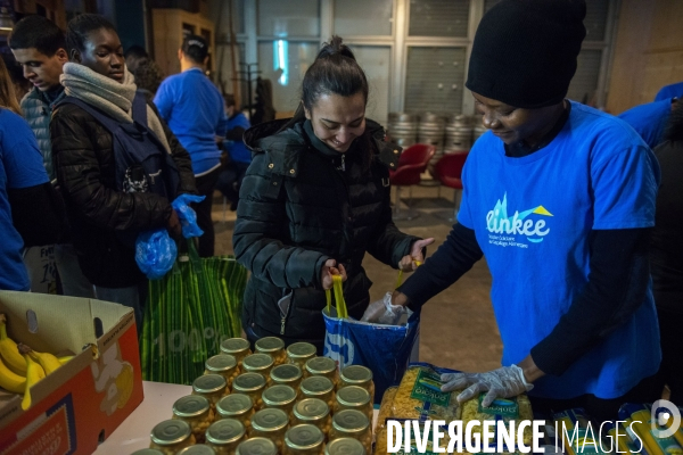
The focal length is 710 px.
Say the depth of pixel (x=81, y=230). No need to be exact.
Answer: Roughly 2.46 metres.
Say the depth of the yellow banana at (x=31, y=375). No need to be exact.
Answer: Roughly 1.63 metres.
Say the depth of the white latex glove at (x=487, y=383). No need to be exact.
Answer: Roughly 1.54 metres.
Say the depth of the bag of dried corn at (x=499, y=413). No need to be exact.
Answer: Roughly 1.48 metres.
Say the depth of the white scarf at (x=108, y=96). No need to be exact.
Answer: Roughly 2.42 metres.
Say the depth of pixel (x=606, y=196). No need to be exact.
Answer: Roughly 1.51 metres.
